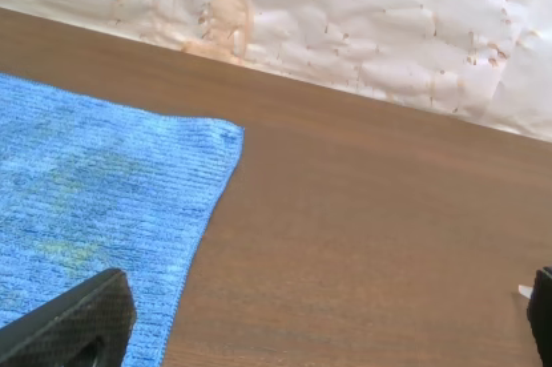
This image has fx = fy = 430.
Which way should I jog the tool to line it up with the cloth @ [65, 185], left or right?
Left.
Depth to the cloth, please.
33.7 cm.
